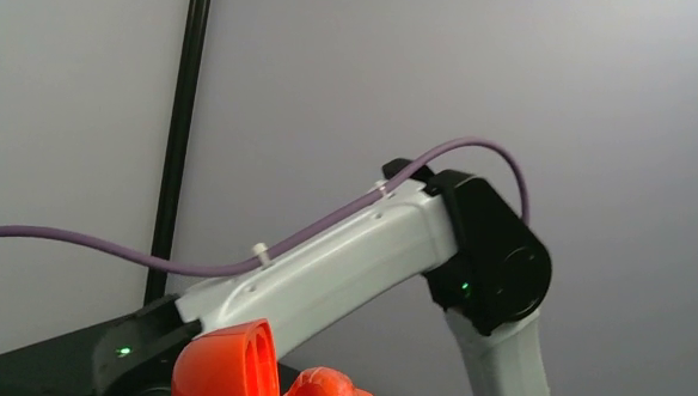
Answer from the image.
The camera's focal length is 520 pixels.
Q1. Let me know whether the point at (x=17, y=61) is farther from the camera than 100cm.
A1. No

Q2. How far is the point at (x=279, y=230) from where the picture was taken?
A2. Roughly 98.3cm

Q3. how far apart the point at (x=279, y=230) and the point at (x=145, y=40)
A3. Roughly 42.5cm

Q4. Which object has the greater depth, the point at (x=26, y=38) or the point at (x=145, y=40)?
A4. The point at (x=145, y=40)

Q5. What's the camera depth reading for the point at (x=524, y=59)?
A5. Roughly 80.1cm

